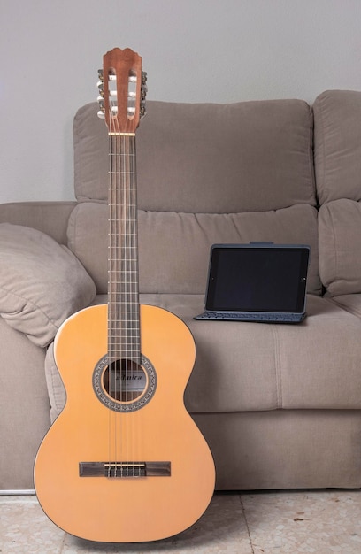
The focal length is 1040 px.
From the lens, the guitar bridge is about 2.07 m away.
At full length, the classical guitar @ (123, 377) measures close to 0.98 m.
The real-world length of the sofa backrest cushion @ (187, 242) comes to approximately 0.67 m.
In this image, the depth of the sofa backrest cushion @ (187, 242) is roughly 2.81 m.
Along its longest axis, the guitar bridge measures 0.18 m.
